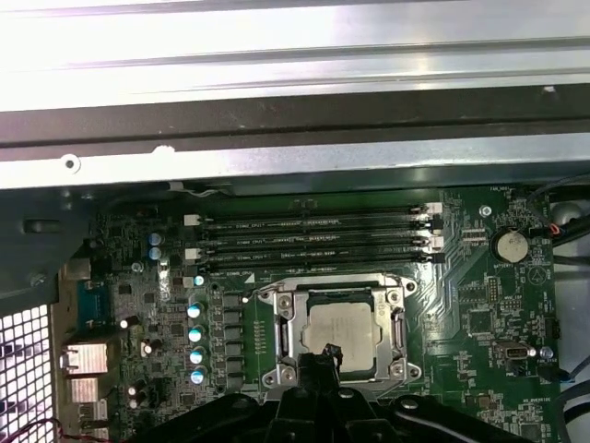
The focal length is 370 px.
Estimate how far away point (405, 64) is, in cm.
26.4
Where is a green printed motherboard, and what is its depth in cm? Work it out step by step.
Pixel: (429, 281)
Edge pixels: (111, 314), (555, 314)
Span in the image = 555 - 111 = 444 px
Actual span ≈ 29.4 cm
Depth = focal length × actual span / span in the image = 370 × 29.4 / 444 = 24.5 cm
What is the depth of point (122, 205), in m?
0.238
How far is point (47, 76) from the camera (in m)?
0.256
